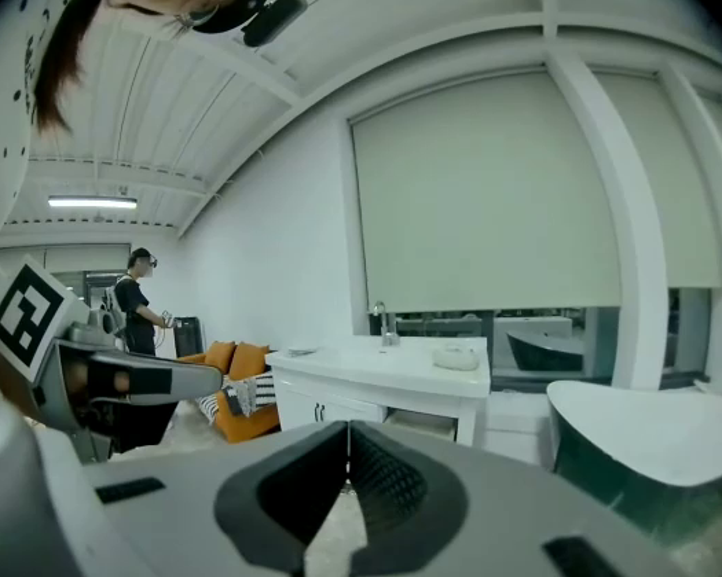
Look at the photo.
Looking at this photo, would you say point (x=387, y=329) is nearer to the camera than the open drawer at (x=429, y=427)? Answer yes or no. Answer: No
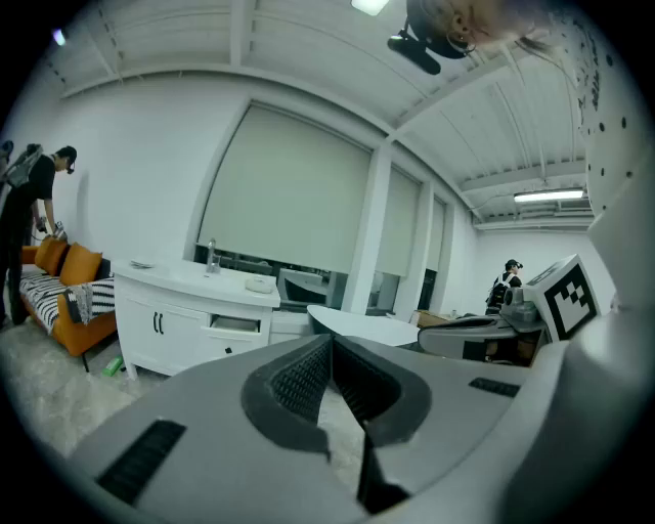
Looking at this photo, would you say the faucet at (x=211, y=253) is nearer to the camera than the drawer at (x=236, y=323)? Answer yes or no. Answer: No
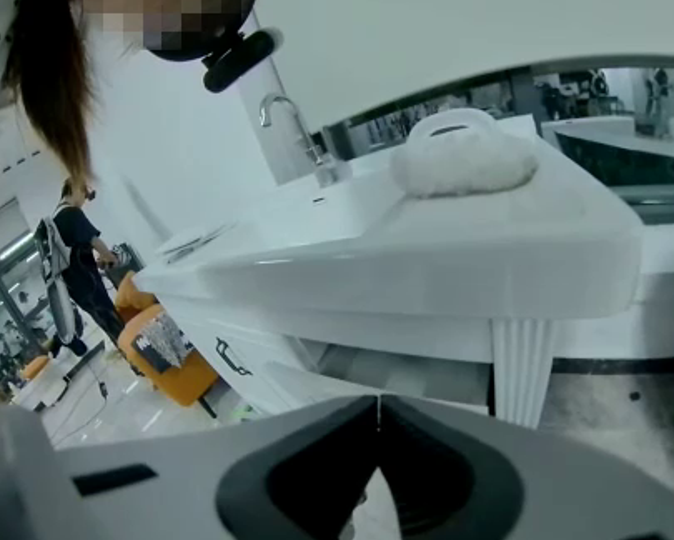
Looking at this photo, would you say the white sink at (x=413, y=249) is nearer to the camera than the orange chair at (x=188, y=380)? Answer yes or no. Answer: Yes
